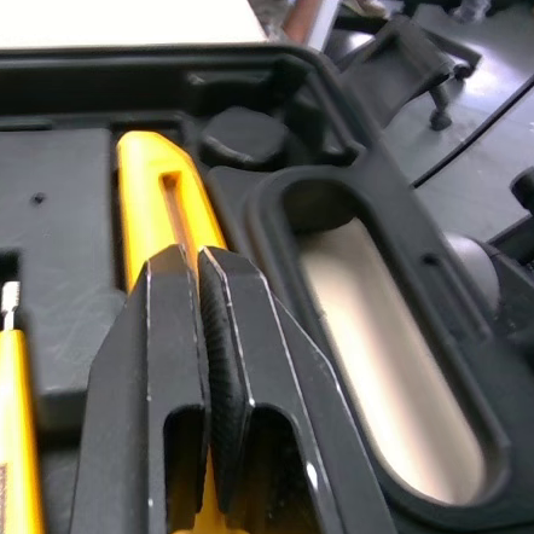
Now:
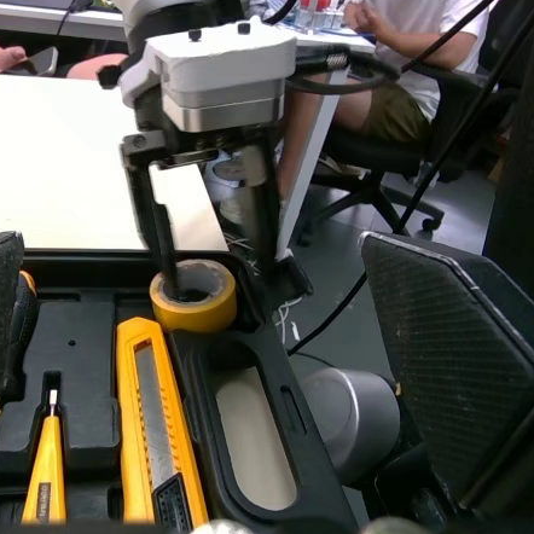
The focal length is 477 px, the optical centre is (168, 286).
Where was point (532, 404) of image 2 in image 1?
on the gripper
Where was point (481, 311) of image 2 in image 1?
on the gripper
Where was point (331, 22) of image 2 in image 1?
out of view
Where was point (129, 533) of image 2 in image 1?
on the gripper
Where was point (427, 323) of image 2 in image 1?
on the gripper
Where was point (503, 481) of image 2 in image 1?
on the gripper
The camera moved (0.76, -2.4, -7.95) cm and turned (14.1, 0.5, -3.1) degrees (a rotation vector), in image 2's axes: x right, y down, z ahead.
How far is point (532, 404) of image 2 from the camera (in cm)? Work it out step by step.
In image 1: it moves with the camera, so can't triangulate
Estimated depth ≈ 5.7 cm
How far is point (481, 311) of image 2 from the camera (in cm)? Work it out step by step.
In image 1: it moves with the camera, so can't triangulate
Estimated depth ≈ 6.5 cm
